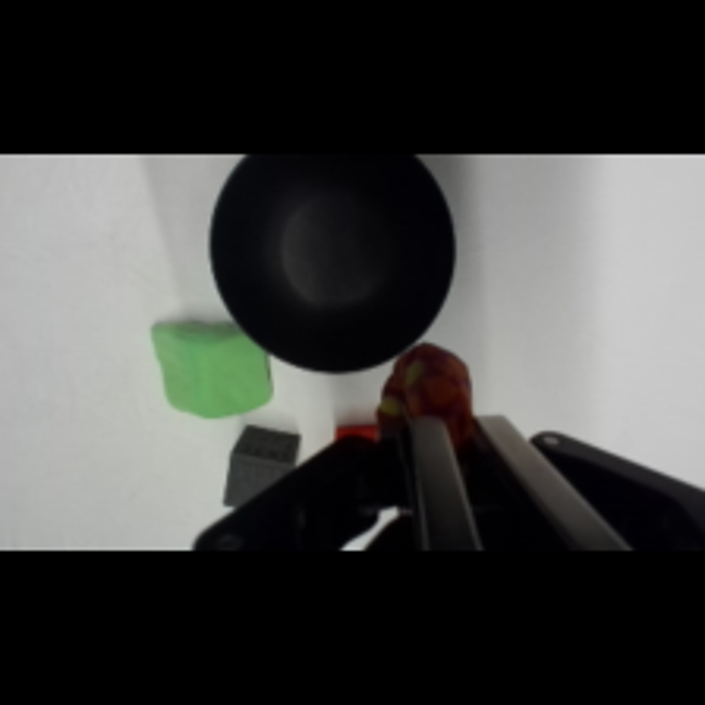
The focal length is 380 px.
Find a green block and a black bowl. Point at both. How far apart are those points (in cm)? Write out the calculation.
Green block: pixel (209, 366), depth ≈ 31.6 cm
Black bowl: pixel (332, 259), depth ≈ 33.1 cm
Gap in the image plane ≈ 13.7 cm
Depth gap = 33.1 − 31.6 = 1.5 cm
Straight-line distance = √(gap in the image plane² + depth gap²) = √(13.7² + 1.5²) = 13.8 cm
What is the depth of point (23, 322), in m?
0.35
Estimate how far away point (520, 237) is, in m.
0.33
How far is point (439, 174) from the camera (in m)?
0.31
